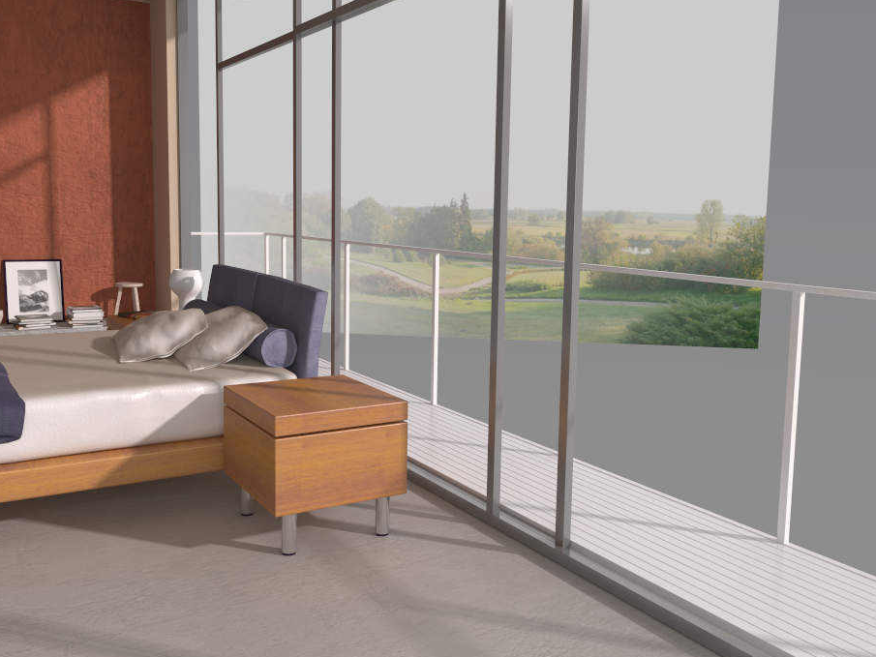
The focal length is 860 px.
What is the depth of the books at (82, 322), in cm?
743.6
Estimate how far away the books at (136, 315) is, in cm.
584.4
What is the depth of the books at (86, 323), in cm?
746.1
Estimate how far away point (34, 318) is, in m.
7.248
